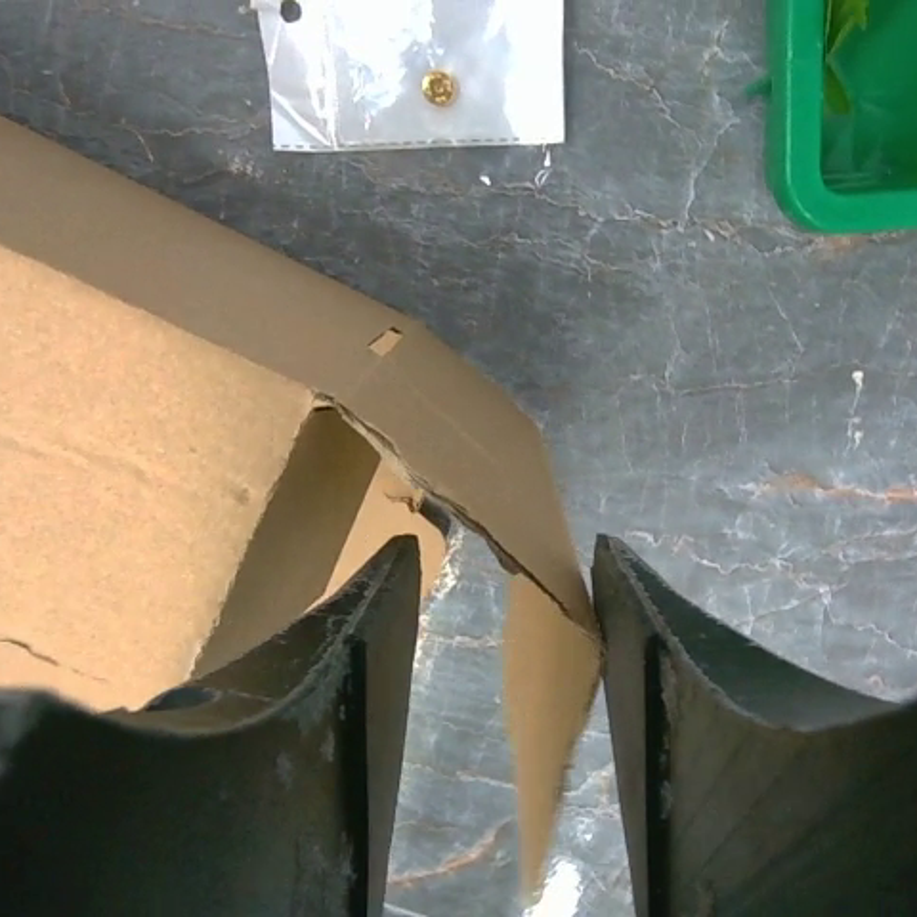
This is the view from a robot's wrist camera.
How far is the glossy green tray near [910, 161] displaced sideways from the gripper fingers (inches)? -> Right 6.0 in
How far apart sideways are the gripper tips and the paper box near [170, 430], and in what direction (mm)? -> Left 52 mm
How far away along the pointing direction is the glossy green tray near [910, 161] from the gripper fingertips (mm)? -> 177 mm
